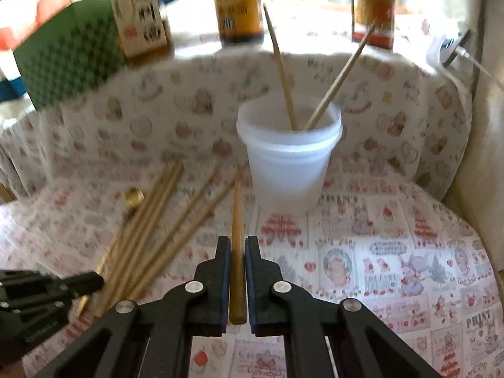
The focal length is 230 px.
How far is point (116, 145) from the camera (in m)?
0.319
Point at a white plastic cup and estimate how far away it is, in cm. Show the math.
Location: (288, 171)
Edges: (245, 145), (328, 164)
Size in the image = √((328 - 245)² + (164 - 145)²) = 85 px
Real size ≈ 7.6 cm
Distance from the camera = focal length × real size / size in the image = 230 × 7.6 / 85 = 20.6 cm
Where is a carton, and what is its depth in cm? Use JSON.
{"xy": [137, 6], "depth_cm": 19.1}
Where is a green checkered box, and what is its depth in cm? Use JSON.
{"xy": [67, 50], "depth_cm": 19.1}
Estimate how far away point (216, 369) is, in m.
0.128
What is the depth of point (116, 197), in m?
0.289
